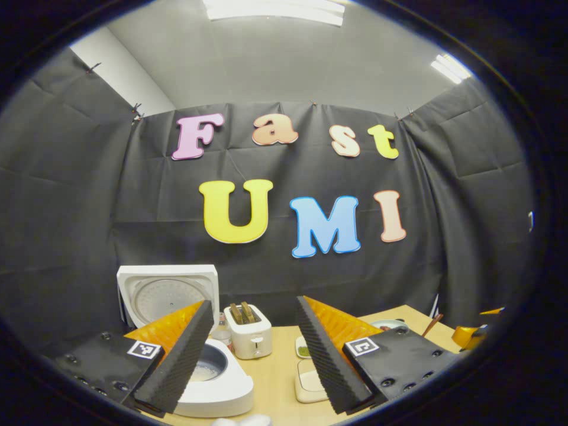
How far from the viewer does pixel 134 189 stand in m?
0.794

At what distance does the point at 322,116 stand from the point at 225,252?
1075 mm

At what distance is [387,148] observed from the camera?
3.534 ft

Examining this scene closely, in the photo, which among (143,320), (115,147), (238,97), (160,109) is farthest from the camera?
(238,97)

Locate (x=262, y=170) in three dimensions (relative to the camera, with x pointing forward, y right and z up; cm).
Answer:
(94.0, -10.3, 25.0)

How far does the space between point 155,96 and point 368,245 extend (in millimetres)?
2823

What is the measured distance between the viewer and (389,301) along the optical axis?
2.964 ft

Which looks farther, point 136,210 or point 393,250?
point 393,250

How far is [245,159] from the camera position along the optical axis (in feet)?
3.068

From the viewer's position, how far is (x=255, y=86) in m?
1.868

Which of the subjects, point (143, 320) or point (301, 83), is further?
point (301, 83)

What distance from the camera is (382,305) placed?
0.896m

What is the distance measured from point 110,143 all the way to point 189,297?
1052 millimetres

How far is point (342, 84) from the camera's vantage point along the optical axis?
1751 millimetres

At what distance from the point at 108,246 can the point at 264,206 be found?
2.831 feet

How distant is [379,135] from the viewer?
1.085 meters

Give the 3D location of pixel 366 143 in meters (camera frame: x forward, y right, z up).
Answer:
(1.055, 0.545, 0.495)

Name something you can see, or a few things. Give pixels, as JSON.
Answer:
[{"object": "rice cooker", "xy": [213, 378]}]
